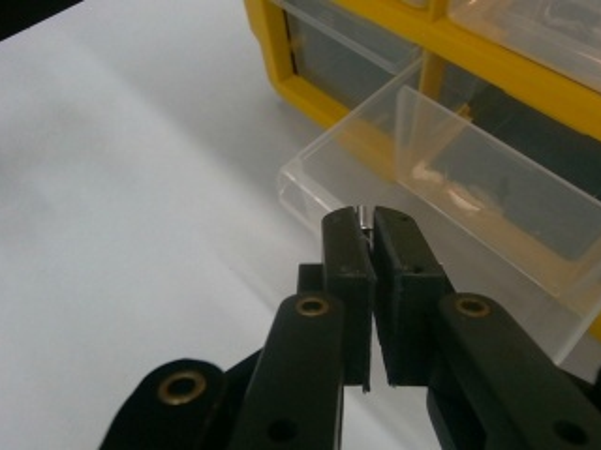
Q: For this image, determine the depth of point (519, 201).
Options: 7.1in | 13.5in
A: 7.1in
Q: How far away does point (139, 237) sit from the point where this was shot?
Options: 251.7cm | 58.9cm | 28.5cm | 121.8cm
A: 28.5cm
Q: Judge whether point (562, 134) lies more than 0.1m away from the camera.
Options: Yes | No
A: Yes
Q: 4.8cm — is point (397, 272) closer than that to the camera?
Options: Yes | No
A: No
